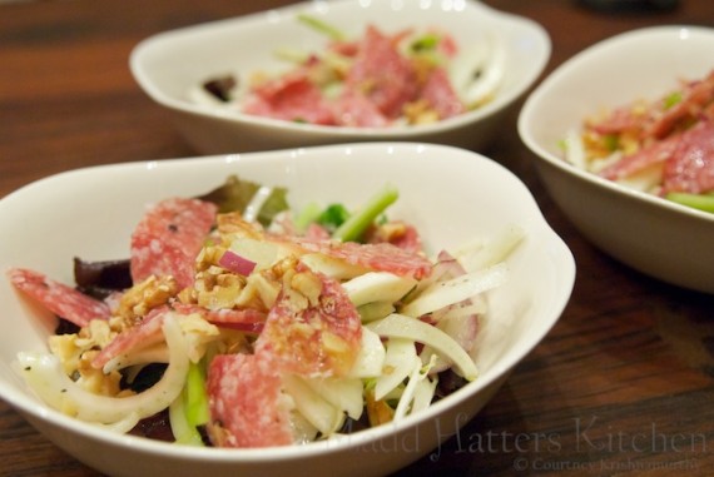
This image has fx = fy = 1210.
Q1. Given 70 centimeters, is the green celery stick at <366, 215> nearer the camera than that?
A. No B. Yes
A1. B.

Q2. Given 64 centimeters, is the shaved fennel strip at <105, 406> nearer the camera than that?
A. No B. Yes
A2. B.

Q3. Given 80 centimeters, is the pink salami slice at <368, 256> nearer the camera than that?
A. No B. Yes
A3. B.

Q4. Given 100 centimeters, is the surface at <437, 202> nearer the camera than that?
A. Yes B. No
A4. A.

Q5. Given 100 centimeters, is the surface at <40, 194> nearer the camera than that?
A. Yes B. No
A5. A.

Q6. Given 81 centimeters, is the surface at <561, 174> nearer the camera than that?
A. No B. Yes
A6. B.

